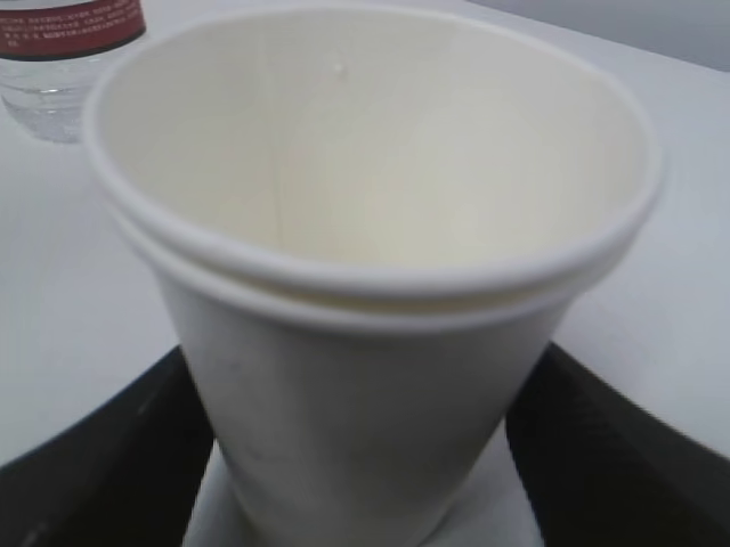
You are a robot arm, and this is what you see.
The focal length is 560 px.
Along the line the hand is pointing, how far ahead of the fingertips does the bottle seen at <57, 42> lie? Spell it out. Thirteen centimetres
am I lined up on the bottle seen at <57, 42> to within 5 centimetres No
